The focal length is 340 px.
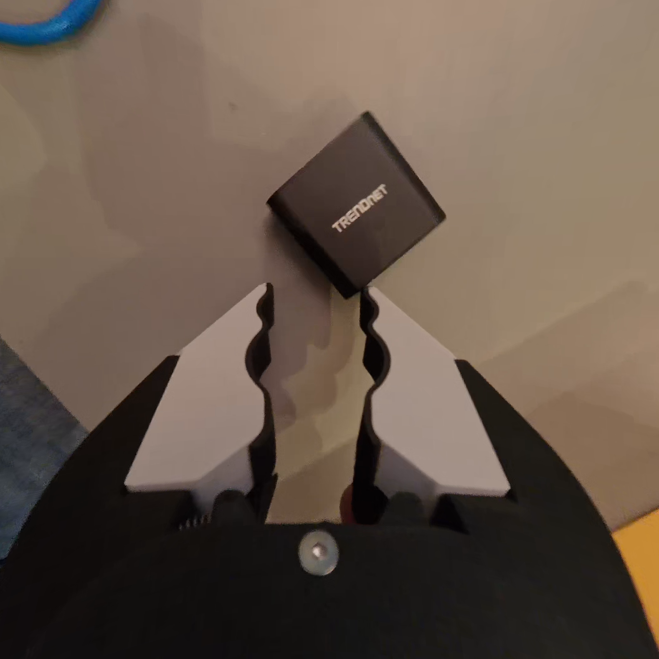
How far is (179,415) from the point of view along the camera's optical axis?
0.075m

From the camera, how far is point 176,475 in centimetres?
6.3

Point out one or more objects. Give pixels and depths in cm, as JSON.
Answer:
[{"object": "black switch", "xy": [356, 205], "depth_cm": 12.7}]

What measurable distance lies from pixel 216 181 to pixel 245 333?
8.2cm

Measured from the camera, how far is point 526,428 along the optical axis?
0.076 m

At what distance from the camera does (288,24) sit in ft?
0.435

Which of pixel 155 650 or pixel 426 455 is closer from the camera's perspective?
pixel 155 650

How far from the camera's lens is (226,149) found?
141 millimetres

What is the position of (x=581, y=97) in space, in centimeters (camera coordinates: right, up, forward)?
(10.7, 10.0, 14.6)

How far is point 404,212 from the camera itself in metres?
0.129

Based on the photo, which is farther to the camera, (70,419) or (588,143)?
(70,419)

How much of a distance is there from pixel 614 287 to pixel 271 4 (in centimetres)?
19.6

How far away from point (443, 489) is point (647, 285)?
0.567ft

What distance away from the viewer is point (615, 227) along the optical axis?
159mm

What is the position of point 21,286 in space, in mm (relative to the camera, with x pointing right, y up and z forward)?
(-142, 20, 147)

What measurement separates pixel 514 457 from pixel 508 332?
0.366 ft

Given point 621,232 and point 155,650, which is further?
point 621,232

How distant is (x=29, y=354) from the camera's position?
154mm
